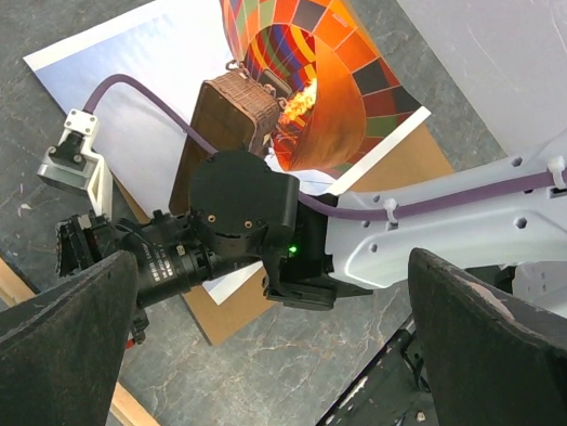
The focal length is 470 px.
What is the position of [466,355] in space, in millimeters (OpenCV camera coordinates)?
(40, 31, 104)

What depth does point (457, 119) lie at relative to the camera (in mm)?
685

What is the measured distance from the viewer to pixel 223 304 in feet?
1.492

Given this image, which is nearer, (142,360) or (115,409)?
(115,409)

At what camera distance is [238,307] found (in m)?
0.461

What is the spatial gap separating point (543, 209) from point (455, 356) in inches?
5.81

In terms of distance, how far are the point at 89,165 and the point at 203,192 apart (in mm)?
113

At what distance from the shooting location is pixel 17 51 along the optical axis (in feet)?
1.426

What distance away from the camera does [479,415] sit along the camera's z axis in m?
0.098

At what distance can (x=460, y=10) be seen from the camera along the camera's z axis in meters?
0.682

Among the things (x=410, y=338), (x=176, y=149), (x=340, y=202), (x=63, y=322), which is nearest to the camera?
(x=63, y=322)

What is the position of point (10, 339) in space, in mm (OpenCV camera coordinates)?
(-47, 22, 79)

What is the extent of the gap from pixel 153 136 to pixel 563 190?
1.209ft

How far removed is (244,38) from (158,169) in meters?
0.201

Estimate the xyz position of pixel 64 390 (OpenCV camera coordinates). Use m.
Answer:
(-0.046, 0.037, 0.097)

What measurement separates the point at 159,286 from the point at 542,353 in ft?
0.893

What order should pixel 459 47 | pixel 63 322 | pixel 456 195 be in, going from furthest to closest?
pixel 459 47 → pixel 456 195 → pixel 63 322

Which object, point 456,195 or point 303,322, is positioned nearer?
point 456,195

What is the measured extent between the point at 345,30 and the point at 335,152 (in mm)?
183

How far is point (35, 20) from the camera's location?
1.474 feet

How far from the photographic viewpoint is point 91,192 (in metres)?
0.344

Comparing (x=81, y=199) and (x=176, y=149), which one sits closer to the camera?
(x=81, y=199)

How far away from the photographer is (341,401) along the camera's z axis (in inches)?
19.21
